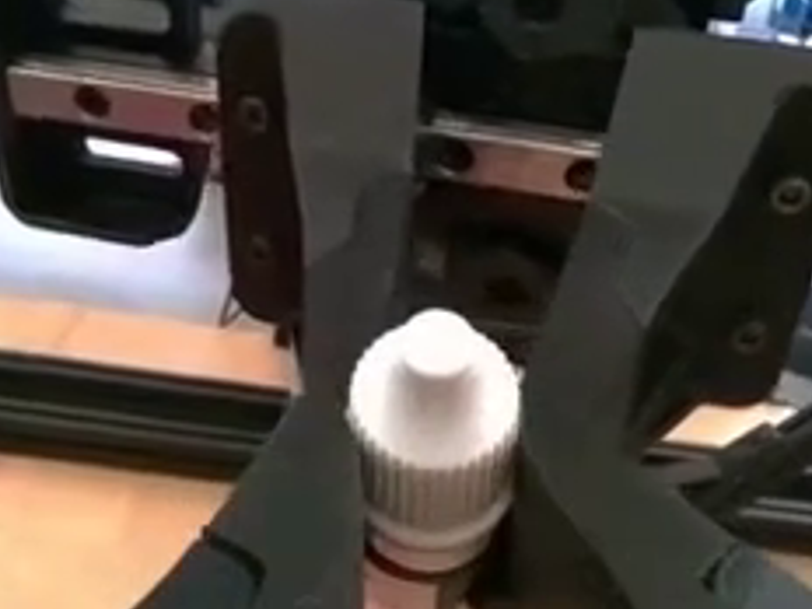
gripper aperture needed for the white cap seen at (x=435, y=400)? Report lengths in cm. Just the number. 1.2
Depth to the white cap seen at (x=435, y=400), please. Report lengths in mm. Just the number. 89
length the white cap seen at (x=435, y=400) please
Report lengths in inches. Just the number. 0.8
